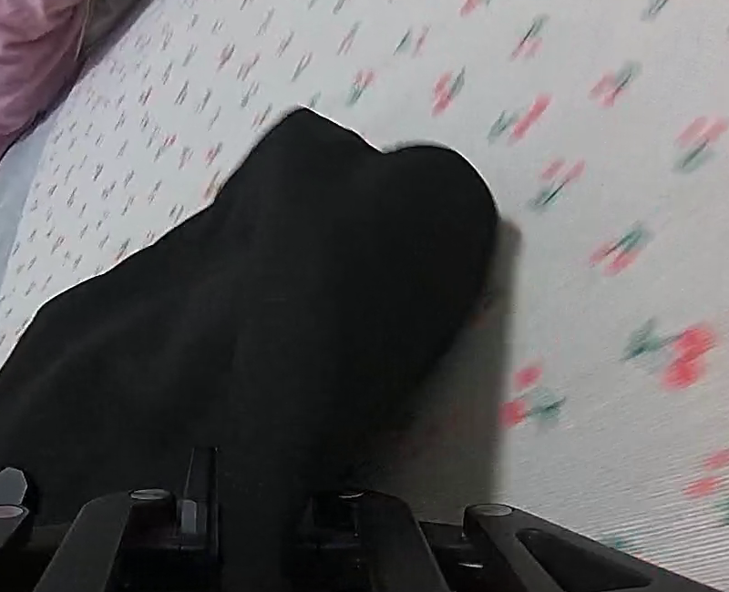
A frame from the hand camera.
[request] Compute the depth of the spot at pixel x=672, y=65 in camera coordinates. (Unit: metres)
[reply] Maybe 0.158 metres.
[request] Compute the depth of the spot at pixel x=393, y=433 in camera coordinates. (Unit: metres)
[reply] Maybe 0.177 metres.
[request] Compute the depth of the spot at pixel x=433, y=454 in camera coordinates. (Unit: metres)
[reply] Maybe 0.168 metres.
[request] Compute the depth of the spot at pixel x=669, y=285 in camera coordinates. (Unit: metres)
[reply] Maybe 0.140 metres.
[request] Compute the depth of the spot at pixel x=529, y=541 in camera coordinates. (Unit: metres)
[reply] Maybe 0.088 metres.
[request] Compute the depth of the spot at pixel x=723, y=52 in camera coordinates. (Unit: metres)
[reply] Maybe 0.147 metres.
